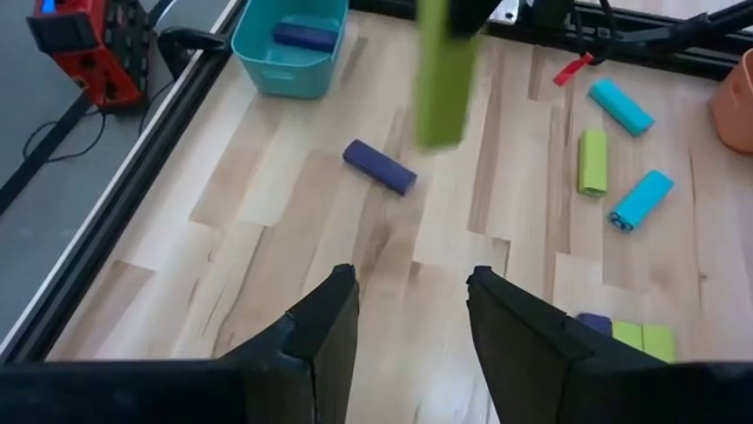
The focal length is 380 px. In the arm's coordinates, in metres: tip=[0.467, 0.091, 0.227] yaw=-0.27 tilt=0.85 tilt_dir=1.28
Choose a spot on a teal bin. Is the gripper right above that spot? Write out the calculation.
Teal bin: pixel (291, 51)
Spot straight below the gripper: (388, 375)
Error right in the image ≈ -0.116 m
Error up in the image ≈ 0.366 m
Image right, in the arm's axes = (cos(yaw), sin(yaw)) = (cos(-0.27), sin(-0.27)) = (0.964, -0.267)
Image up, in the arm's axes = (-sin(yaw), cos(yaw)) = (0.267, 0.964)
Move = error right × image right + error up × image up = -0.116 × (0.964, -0.267) + 0.366 × (0.267, 0.964) = (-0.014, 0.384) m
Goal = tip + move = (0.467, 0.091) + (-0.014, 0.384) = (0.453, 0.475) m
Length of the move = √((-0.014)² + 0.384²) = 0.384 m
Lined up (within 0.02 m)? 0.384 ≥ 0.02, so no
